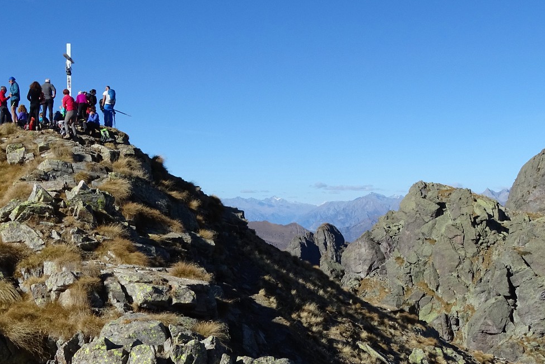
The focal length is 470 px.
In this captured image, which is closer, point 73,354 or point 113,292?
point 73,354

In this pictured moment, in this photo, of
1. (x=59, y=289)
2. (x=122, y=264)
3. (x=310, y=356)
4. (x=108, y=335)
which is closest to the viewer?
(x=108, y=335)

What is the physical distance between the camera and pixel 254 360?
1195cm

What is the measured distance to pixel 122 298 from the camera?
14140 mm

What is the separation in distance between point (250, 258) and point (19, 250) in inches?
635

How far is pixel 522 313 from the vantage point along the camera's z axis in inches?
2327

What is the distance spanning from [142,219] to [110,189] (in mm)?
2155

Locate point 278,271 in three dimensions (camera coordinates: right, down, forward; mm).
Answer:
(364, 5907, 30563)

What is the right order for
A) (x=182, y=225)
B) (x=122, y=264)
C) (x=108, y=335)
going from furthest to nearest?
1. (x=182, y=225)
2. (x=122, y=264)
3. (x=108, y=335)

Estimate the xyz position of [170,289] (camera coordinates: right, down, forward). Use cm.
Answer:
(-331, 349, 1478)

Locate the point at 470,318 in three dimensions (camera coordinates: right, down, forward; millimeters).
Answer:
(27757, 19321, 67240)

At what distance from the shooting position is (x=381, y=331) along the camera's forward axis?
29216 millimetres

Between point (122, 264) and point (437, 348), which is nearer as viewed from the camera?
point (122, 264)

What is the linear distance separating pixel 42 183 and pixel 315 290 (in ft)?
59.8

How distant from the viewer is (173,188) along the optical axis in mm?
30977

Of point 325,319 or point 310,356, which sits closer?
point 310,356

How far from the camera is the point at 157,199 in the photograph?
25.5 meters

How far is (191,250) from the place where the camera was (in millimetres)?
22814

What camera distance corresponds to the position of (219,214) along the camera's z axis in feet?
113

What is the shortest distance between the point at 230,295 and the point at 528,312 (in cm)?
5129

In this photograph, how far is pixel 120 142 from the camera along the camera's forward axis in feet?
105

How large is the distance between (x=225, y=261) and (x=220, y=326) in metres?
11.8

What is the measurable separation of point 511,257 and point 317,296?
47878 millimetres
